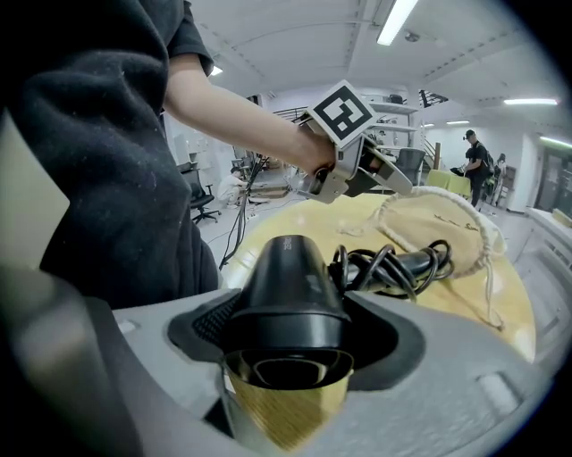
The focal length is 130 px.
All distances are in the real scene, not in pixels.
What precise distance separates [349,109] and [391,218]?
21.8 centimetres

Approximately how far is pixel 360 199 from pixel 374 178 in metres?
0.272

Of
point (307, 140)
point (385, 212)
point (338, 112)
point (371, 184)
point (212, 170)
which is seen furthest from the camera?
point (212, 170)

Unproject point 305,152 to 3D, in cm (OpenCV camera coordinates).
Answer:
(2.1, -9.7, 16.7)

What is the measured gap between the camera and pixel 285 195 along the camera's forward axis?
312.3 centimetres

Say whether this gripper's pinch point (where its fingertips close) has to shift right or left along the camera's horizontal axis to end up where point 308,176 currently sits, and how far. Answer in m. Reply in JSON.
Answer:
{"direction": "right", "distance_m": 0.038}

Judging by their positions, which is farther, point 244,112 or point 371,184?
point 371,184

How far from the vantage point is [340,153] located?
0.145m

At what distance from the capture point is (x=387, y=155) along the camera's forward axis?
7.461 ft

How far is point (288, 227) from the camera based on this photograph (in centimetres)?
30.2

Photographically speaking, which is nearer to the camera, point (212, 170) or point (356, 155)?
point (356, 155)

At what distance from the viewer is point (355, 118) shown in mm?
123

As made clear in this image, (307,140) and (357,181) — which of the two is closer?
(307,140)

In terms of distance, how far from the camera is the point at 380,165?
0.158 meters

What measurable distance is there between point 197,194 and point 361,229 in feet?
9.354

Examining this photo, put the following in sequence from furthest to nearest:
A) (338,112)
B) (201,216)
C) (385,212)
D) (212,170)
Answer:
1. (212,170)
2. (201,216)
3. (385,212)
4. (338,112)

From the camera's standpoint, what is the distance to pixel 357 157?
5.69 inches

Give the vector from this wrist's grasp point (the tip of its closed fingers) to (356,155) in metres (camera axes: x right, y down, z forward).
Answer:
(0.088, -0.137, 0.037)

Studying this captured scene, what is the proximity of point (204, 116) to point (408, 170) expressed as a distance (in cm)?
277.7

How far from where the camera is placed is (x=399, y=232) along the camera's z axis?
218 mm

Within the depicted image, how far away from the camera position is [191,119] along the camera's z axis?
0.138 meters

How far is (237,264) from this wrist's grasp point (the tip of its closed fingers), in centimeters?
13.5

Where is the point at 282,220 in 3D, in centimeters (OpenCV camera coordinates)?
(-1.6, -1.3, 33.4)

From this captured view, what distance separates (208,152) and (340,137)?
155.65 inches

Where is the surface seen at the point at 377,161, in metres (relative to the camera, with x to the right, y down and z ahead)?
(0.120, -0.088, 0.156)

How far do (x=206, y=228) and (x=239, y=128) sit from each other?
2.458m
